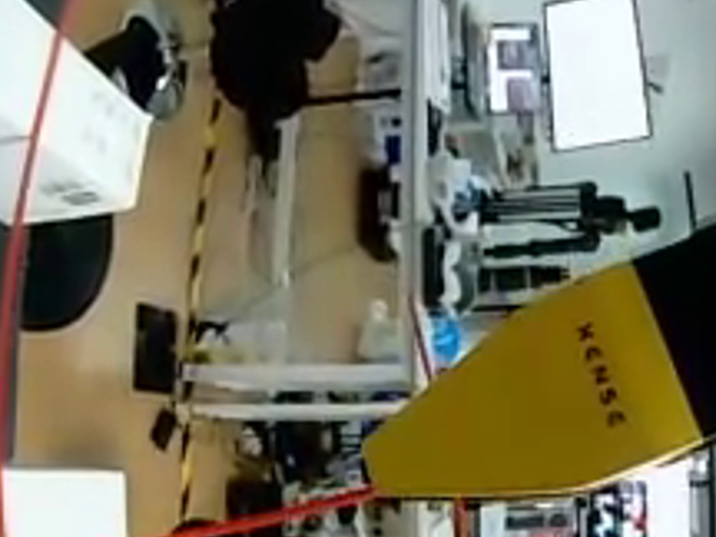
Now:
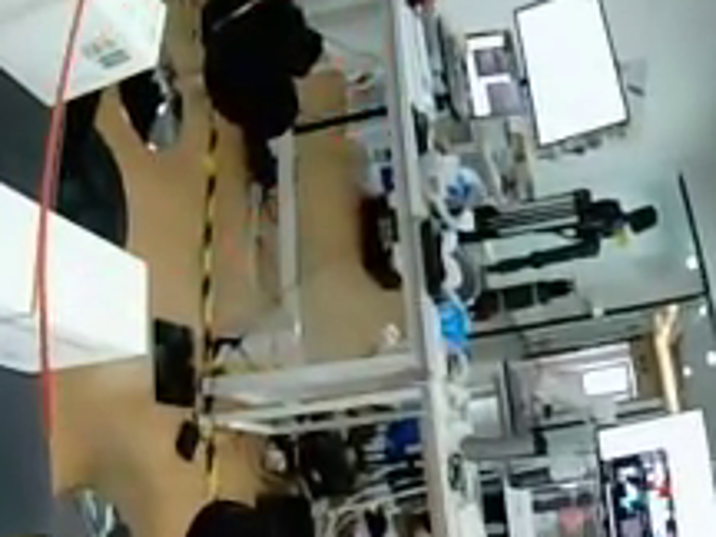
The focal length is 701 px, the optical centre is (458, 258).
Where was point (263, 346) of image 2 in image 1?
[248, 334]
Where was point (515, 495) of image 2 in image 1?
[490, 510]
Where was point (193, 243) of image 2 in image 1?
[185, 223]
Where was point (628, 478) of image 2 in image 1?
[604, 507]
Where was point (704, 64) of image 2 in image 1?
out of view
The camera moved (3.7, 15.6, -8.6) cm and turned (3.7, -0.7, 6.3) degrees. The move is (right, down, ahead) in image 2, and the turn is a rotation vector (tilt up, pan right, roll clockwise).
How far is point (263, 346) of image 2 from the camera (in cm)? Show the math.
Same point in image 1: (248, 334)
Lens distortion: too large to triangulate
Depth: about 216.4 cm
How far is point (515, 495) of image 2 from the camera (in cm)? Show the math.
Same point in image 1: (490, 510)
Lens distortion: too large to triangulate
Depth: about 205.9 cm
